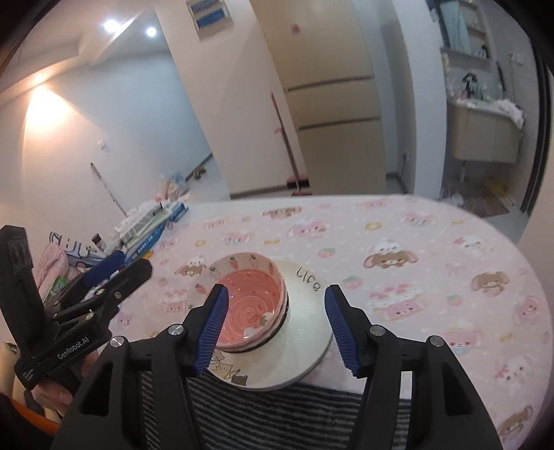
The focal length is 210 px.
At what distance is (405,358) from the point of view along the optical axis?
0.064 m

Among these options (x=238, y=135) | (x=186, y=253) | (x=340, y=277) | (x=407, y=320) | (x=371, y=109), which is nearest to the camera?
(x=407, y=320)

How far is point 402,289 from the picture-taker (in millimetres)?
284

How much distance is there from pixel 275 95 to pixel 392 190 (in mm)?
1189

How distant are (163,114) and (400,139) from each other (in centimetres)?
313.6

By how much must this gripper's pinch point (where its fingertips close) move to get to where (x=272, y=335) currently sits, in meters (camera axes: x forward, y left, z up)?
(0.078, 0.006, -0.072)

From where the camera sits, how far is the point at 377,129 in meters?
1.019

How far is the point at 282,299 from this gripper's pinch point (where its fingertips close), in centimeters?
8.4

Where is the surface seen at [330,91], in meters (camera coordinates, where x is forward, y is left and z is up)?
(0.940, -0.292, 0.767)

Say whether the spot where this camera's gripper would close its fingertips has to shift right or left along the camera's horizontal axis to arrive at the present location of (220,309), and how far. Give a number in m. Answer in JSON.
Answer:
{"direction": "left", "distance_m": 0.032}

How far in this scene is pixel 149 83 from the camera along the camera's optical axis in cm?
215.1

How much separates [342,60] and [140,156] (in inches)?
102.06

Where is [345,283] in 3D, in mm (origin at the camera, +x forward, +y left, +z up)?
(327, -112, -81)

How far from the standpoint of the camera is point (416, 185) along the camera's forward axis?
126.5cm

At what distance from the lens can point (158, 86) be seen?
90.94 inches

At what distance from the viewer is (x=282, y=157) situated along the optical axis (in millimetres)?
1700

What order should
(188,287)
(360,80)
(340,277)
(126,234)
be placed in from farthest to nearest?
(360,80)
(126,234)
(188,287)
(340,277)

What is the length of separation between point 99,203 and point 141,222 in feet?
6.264

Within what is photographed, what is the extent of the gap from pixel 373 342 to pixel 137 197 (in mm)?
2868

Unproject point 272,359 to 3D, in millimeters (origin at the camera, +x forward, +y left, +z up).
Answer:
(246, 6, -167)

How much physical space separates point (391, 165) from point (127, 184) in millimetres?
2883

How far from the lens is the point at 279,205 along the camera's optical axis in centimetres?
55.1

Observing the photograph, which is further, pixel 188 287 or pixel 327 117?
pixel 327 117

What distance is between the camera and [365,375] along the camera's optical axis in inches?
2.62

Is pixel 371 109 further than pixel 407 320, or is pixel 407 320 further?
pixel 371 109

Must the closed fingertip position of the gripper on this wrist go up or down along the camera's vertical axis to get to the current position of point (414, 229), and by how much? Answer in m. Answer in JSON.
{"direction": "up", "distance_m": 0.044}

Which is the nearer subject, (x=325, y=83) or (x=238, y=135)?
(x=325, y=83)
